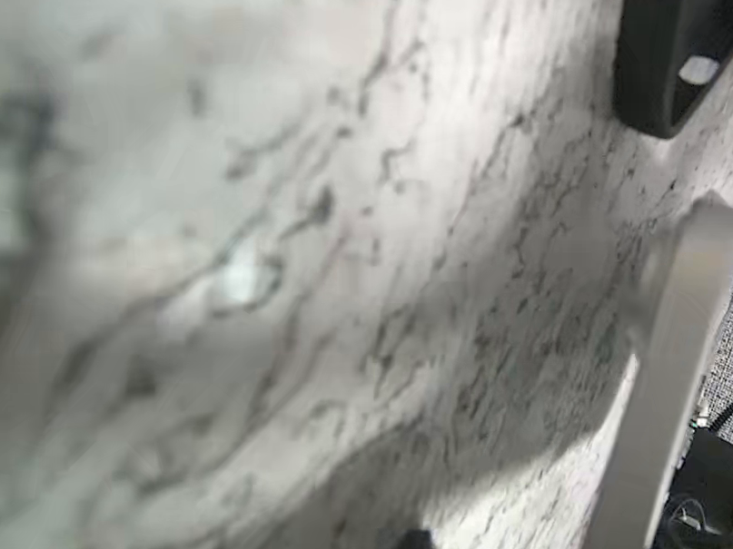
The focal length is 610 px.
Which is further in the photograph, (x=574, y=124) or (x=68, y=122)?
(x=574, y=124)

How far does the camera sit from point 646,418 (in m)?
0.08

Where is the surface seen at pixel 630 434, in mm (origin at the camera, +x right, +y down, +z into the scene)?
(38, 21, 82)

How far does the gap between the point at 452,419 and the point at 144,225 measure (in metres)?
0.06

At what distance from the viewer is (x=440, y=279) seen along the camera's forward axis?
0.07 metres

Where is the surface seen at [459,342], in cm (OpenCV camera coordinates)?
(1.3, 0.9, 8.5)

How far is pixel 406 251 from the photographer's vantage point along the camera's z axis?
66 millimetres

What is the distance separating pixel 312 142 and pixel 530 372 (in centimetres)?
7.5

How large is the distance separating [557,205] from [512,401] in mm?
36

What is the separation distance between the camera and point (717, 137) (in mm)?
192

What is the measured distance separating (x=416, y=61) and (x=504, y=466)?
0.09 meters

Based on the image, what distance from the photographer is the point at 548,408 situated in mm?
133

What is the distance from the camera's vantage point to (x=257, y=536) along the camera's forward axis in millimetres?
66

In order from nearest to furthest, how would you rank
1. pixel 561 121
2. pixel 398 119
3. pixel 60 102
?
pixel 60 102 → pixel 398 119 → pixel 561 121

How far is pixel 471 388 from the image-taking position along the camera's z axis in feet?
0.30

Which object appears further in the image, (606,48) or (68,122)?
(606,48)

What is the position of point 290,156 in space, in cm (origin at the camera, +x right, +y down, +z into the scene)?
(-0.5, -0.8, 4.9)

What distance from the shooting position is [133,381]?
4.7 cm

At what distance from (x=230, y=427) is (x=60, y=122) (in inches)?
1.11

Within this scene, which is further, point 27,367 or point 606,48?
point 606,48

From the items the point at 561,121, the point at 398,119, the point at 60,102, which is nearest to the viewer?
the point at 60,102

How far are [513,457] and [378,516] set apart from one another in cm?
4.8

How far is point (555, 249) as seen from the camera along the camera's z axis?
0.10 metres
